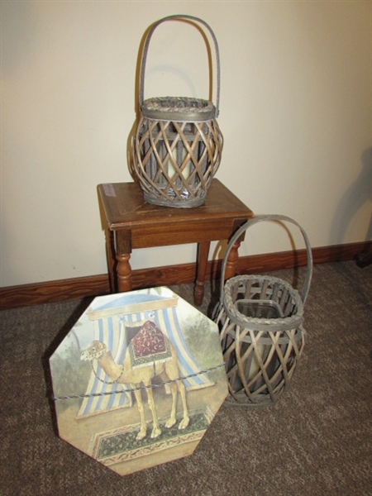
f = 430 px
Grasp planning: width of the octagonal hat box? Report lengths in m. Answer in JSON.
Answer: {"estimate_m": 0.328}
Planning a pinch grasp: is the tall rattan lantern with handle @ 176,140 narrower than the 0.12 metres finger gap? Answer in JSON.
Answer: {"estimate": false}
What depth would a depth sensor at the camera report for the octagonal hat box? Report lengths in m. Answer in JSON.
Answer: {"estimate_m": 0.770}
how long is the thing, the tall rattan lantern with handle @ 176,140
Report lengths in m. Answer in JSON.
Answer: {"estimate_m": 0.407}
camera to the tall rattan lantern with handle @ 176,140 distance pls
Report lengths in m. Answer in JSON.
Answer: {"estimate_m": 0.880}
